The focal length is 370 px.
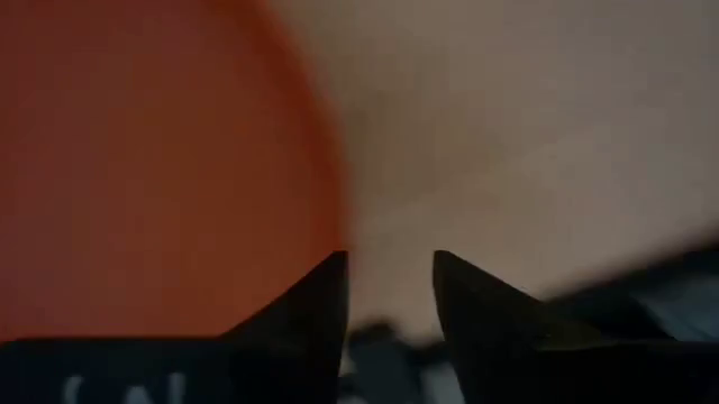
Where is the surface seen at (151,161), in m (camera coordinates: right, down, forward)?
(-0.085, -0.018, 0.146)

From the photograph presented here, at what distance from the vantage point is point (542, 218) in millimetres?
151

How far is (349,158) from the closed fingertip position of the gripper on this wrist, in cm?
5.3

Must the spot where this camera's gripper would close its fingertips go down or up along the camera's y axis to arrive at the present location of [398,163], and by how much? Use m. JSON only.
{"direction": "up", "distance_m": 0.036}

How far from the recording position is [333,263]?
0.094 m

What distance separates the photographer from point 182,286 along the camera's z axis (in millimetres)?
167

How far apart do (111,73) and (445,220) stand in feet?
0.464

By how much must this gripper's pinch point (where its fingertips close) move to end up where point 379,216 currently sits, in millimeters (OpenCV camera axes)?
(-3, -15, 44)

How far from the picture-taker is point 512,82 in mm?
131

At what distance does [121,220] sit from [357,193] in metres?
0.101

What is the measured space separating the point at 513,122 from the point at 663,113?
5.5 cm

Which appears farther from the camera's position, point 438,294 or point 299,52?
point 299,52

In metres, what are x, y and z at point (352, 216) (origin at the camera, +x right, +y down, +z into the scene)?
(-0.004, 0.004, 0.154)

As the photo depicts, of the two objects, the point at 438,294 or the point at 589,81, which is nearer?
the point at 438,294

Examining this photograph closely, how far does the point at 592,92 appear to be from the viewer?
131mm

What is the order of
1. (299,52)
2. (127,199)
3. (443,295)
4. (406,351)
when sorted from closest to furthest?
(443,295)
(299,52)
(127,199)
(406,351)

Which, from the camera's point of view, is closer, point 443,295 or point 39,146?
point 443,295

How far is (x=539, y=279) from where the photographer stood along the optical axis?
163mm

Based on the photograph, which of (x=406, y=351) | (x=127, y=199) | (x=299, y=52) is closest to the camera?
(x=299, y=52)

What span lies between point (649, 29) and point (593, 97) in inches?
1.02

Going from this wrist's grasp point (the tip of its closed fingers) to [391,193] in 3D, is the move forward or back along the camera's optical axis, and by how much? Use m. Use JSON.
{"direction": "forward", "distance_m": 0.039}

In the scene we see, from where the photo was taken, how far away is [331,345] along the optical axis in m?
0.081

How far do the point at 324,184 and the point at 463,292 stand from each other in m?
0.082

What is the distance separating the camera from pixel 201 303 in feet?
0.559

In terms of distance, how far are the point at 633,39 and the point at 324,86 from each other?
10.8 cm

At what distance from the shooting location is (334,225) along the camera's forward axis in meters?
0.155

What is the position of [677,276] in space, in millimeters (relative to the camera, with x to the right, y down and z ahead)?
(140, 32, 159)
